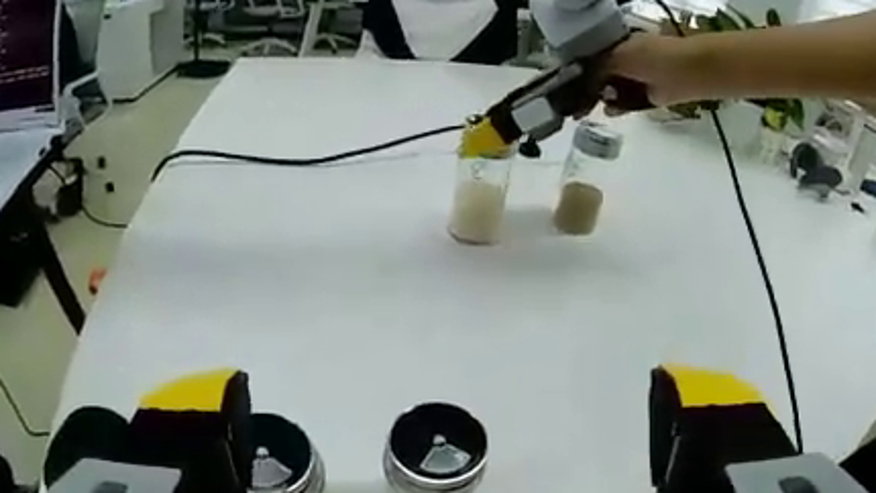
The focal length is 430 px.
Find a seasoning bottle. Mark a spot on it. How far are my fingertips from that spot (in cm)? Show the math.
Where the fingertips would meet: at (446, 353), depth ≈ 12.4 cm
Seasoning bottle: at (483, 172), depth ≈ 41.3 cm
Forward = object depth − fingertip depth = 41.3 − 12.4 = 28.9 cm
Right of the fingertips ≈ 3.1 cm
Down from the fingertips ≈ -6.6 cm
Distance = √(forward² + right² + down²) = √(28.9² + 3.1² + (-6.6)²) = 29.8 cm
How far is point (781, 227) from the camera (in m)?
0.58
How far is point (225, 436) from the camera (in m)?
0.07
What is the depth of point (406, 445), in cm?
15.8
